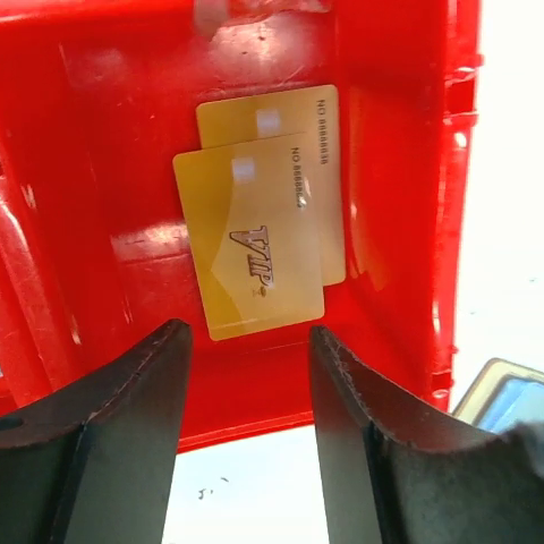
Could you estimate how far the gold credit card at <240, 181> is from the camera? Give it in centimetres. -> 19.2
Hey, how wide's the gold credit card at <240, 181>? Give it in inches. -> 2.0
